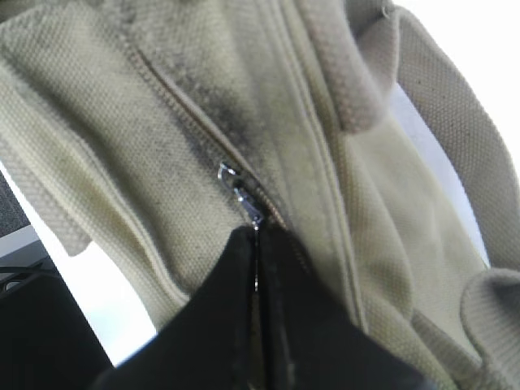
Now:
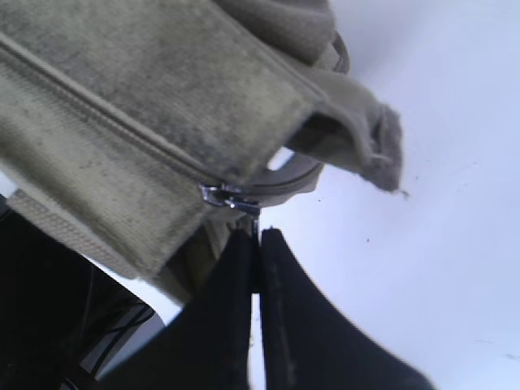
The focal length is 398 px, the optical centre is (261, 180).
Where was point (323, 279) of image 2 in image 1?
out of view
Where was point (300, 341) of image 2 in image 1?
on the gripper
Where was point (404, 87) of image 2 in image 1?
out of view
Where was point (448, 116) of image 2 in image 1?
out of view
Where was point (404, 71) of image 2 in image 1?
out of view
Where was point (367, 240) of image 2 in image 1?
out of view
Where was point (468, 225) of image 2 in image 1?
out of view
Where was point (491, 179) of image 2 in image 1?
out of view
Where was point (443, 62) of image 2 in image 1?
out of view
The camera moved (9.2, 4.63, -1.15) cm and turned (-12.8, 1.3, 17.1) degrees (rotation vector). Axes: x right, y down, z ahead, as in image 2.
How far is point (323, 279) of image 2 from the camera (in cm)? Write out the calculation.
Match in image 1: out of view, so can't triangulate
Estimated depth: about 32.5 cm
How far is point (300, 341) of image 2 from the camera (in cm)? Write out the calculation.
Match in image 1: it moves with the camera, so can't triangulate
Estimated depth: about 6.7 cm
